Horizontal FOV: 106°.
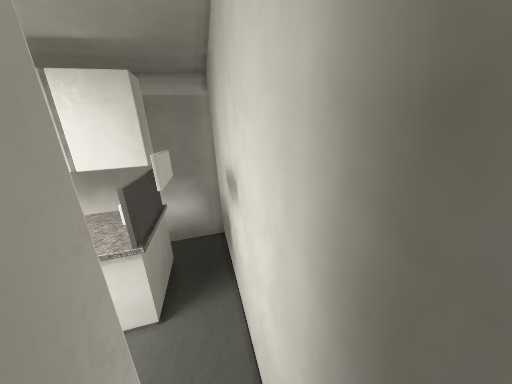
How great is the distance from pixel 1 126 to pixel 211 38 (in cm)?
200.0

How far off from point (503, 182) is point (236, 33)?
38.85 inches

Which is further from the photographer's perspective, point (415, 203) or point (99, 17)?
point (99, 17)

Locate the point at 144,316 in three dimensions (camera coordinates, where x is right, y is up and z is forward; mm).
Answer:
(-1093, -1220, 1882)

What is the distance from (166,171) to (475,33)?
4.882 ft

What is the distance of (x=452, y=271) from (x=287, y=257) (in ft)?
1.390

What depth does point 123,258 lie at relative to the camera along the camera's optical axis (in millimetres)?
1687

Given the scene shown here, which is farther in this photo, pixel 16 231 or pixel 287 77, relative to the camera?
pixel 287 77

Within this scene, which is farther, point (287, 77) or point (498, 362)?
point (287, 77)

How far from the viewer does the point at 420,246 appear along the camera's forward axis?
19.5cm

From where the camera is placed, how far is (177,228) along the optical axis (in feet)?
11.596

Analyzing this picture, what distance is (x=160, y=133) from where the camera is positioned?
3.069m

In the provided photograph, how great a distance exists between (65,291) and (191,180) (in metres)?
3.266

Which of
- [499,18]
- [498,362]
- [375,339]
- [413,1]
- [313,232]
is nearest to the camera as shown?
[499,18]

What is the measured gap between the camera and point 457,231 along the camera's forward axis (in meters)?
0.164

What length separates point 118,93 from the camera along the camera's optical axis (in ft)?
6.550

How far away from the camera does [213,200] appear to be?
3.578 m

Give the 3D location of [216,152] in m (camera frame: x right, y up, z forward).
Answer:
(-0.621, 0.621, 3.021)

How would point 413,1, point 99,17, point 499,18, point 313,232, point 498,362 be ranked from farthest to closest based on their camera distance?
point 99,17
point 313,232
point 413,1
point 498,362
point 499,18

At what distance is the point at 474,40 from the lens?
0.140m

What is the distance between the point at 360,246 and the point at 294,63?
0.363m

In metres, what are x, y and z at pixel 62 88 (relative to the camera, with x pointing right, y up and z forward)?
(-1.886, 1.009, 1.871)

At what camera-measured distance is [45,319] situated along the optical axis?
0.221 m
